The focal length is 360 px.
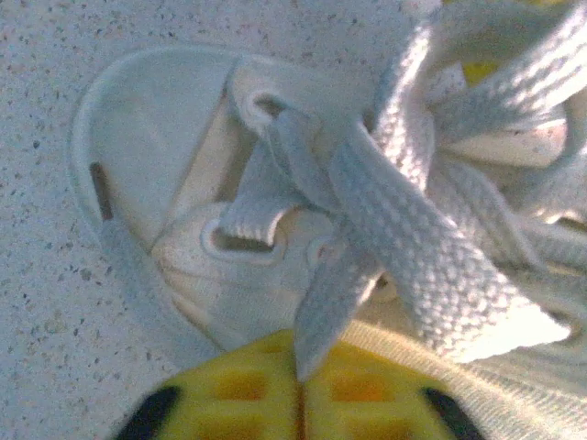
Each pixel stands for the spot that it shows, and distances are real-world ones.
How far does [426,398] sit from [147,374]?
0.372ft

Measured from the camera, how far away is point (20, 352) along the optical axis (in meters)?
0.138

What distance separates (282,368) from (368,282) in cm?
2.5

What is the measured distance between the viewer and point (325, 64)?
0.159m

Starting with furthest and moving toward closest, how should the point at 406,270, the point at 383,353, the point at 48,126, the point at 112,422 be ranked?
the point at 48,126 > the point at 112,422 > the point at 383,353 > the point at 406,270

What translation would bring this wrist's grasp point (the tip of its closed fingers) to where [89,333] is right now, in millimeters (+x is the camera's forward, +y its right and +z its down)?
(46, -82, 11)

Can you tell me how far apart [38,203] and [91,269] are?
3.8 cm

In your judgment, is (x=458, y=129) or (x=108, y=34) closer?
(x=458, y=129)

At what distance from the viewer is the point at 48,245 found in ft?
0.480

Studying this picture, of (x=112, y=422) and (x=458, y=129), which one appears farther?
(x=112, y=422)

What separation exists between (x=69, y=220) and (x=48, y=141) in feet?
0.124

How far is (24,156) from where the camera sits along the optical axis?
0.154 metres

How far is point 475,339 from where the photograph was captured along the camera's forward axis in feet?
0.166

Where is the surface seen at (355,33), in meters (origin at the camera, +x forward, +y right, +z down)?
(0.161, 0.028, -0.085)

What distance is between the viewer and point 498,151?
0.478 ft

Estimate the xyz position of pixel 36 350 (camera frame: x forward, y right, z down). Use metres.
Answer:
(0.138, -0.101, 0.051)

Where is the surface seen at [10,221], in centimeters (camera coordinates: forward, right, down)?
(14.9, -11.9, 0.1)

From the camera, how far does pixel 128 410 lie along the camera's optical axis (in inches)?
5.26

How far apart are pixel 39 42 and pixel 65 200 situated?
3.09 inches

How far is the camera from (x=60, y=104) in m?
0.158

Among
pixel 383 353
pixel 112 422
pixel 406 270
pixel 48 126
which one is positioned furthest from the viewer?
pixel 48 126

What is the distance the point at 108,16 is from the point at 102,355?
15.2cm

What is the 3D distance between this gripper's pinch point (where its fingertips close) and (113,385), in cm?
8.7

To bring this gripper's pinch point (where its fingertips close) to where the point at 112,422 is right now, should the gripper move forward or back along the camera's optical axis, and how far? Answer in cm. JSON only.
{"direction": "forward", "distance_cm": 4.0}

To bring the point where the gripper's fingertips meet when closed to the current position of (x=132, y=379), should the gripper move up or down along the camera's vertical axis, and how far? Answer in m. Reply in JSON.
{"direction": "down", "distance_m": 0.027}

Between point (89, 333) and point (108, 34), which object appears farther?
point (108, 34)

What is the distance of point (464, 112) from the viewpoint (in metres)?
0.063
